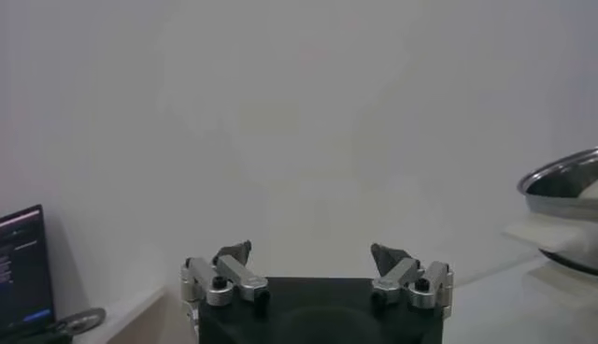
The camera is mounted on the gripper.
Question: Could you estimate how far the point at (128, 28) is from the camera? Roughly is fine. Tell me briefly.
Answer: 0.64m from the camera.

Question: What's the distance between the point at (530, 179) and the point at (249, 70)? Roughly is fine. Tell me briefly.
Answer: roughly 0.52m

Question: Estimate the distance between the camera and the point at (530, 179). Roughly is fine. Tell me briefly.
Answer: 0.41m from the camera.

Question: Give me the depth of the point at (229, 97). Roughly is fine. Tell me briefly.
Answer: Roughly 0.64m.

